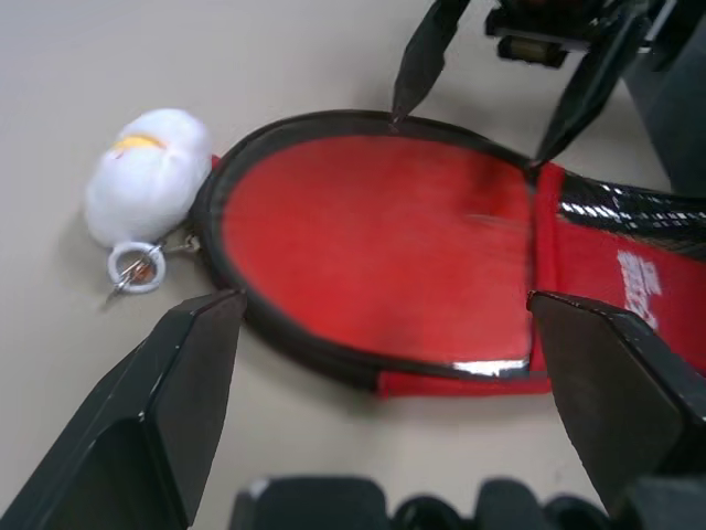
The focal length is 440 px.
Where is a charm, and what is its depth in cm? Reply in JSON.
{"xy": [149, 170], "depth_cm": 17.6}
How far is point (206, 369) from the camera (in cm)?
7.7
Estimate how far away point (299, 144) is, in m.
0.233
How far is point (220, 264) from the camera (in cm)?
17.5
